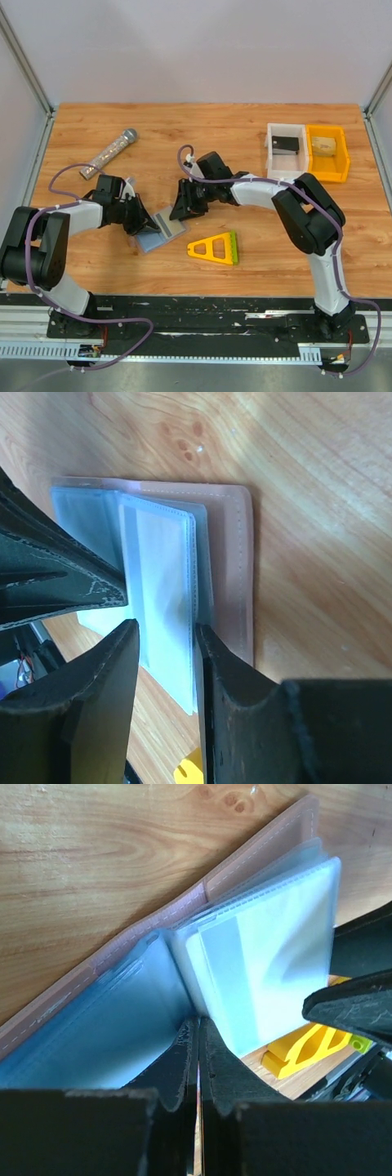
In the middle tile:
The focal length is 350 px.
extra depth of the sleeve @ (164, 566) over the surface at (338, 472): 50 mm.
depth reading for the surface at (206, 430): 128 mm.
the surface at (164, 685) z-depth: 178 mm.
